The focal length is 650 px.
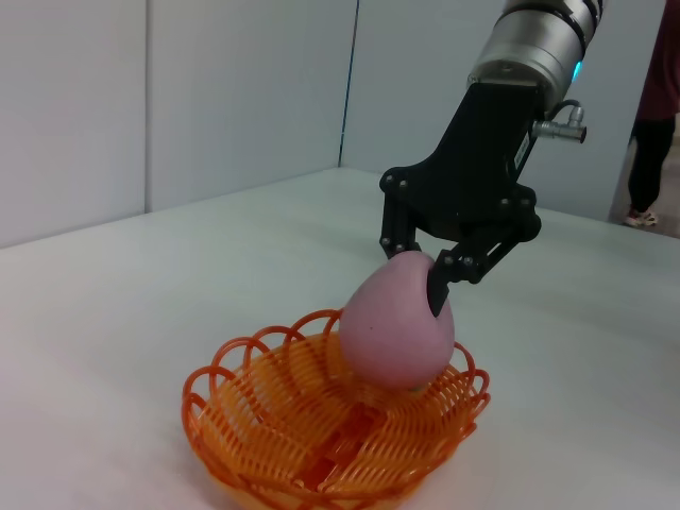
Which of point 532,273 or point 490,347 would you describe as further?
point 532,273

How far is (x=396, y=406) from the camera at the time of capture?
341 millimetres

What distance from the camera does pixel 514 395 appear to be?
0.374 metres

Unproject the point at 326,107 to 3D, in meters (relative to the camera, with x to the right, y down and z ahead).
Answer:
(-0.008, -0.190, 0.820)

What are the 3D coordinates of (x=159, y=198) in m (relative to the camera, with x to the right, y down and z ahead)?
(-0.166, -0.057, 0.622)

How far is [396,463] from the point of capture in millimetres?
298

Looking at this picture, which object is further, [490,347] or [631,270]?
[631,270]

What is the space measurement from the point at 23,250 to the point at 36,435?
0.797 feet

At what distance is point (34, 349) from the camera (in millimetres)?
370

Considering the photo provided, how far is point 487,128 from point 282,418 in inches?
6.77

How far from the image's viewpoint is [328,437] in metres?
0.315

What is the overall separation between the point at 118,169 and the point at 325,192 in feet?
0.865

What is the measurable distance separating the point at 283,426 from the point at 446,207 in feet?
0.432

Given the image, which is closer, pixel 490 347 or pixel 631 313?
pixel 490 347

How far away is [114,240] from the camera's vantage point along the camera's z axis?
0.542 m

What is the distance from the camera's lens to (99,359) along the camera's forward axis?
1.199ft

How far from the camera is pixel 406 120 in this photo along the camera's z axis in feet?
2.736
